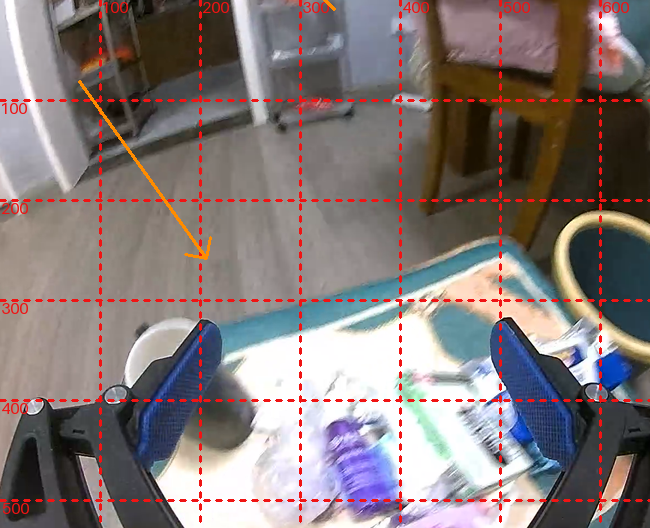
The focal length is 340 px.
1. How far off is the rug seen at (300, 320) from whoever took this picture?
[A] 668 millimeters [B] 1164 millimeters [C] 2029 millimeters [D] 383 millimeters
[D] 383 millimeters
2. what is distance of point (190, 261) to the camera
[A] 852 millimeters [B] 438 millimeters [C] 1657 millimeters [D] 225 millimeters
[A] 852 millimeters
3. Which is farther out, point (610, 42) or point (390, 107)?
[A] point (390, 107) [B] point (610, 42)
[A] point (390, 107)
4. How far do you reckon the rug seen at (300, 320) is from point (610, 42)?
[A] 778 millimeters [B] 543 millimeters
[B] 543 millimeters
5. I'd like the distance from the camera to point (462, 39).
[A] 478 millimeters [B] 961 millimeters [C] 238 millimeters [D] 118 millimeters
[A] 478 millimeters
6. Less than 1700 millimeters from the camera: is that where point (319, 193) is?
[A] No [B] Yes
[B] Yes
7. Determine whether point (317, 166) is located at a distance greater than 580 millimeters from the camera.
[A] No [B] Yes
[B] Yes
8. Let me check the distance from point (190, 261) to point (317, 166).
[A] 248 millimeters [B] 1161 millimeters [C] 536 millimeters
[C] 536 millimeters
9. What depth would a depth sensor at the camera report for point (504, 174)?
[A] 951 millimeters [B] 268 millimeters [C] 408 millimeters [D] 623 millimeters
[A] 951 millimeters
